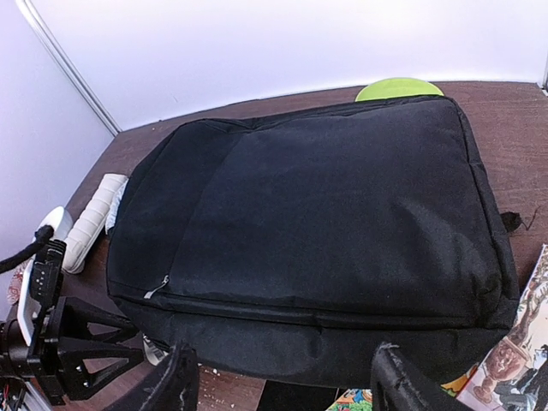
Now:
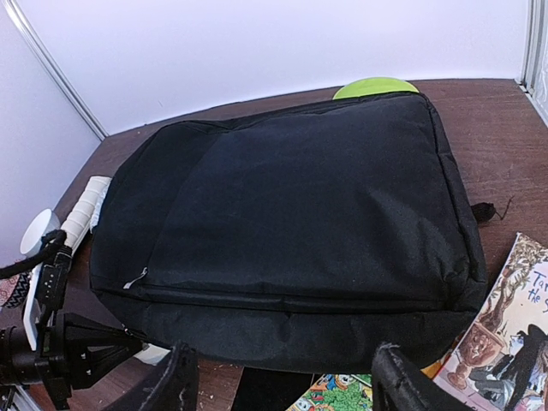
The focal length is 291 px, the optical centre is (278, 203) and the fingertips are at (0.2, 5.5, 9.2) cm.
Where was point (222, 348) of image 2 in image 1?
[249, 362]
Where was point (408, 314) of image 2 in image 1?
[441, 331]
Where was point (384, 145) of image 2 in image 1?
[416, 153]
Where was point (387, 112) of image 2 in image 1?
[418, 118]
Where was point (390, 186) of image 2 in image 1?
[424, 198]
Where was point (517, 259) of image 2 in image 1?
[543, 271]
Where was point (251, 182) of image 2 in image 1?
[279, 189]
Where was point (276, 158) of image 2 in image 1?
[305, 164]
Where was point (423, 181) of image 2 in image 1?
[456, 192]
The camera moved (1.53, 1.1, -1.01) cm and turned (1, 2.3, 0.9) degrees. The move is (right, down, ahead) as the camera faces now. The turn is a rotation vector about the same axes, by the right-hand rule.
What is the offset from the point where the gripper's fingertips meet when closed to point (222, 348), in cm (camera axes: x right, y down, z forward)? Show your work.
Match in image 1: (249, 362)
Lens distortion: too large to triangulate
Estimated depth ≈ 19.8 cm
Right of the camera ≈ -4.2 cm
Down from the camera ≈ 10.9 cm
From the fingertips = (right, down, depth) - fingertips = (-4.2, 10.9, 19.8) - (0.2, 5.5, 9.2) = (-4.4, 5.4, 10.6) cm
Between the fingers? no
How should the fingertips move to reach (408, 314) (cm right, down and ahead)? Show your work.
Match in image 1: (441, 331)
Lens distortion: too large to triangulate
Estimated depth ≈ 16.9 cm
Right of the camera ≈ 8.6 cm
Down from the camera ≈ 7.3 cm
From the fingertips = (right, down, depth) - fingertips = (8.6, 7.3, 16.9) - (0.2, 5.5, 9.2) = (8.4, 1.8, 7.7) cm
Between the fingers? no
